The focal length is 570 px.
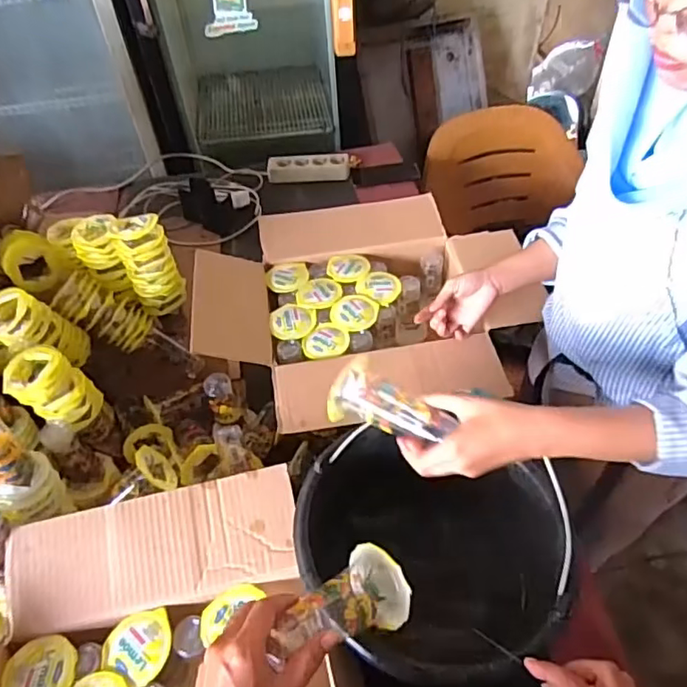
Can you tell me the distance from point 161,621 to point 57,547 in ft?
0.481

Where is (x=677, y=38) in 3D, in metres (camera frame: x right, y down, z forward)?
(0.285, -0.261, 0.488)

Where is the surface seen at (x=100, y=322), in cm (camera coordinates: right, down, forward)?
(-38.2, -3.3, 89.7)

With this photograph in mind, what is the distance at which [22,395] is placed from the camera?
29.22 inches

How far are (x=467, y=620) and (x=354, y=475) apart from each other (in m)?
0.209

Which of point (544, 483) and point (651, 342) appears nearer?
point (544, 483)

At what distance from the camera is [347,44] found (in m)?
1.288

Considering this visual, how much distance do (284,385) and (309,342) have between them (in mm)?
93

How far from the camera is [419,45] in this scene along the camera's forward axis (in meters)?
1.776

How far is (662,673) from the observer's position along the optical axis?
4.333ft

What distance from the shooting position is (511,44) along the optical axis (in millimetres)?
2095

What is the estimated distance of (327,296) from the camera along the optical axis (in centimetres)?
95.0

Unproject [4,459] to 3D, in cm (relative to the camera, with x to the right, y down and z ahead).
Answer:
(-38.9, 13.2, 65.3)

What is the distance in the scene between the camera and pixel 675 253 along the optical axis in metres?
0.602

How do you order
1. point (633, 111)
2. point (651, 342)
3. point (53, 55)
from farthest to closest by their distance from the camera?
point (53, 55), point (651, 342), point (633, 111)

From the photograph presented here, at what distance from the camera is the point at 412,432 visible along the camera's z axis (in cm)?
56.5

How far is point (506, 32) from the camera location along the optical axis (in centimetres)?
206.3

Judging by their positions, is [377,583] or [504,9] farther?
[504,9]

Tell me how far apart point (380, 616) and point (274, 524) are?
0.635 feet

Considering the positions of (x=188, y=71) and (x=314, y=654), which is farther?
(x=188, y=71)

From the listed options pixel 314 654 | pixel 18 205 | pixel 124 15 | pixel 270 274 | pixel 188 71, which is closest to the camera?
pixel 314 654

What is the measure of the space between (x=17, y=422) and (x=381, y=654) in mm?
595

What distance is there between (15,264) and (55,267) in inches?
2.18
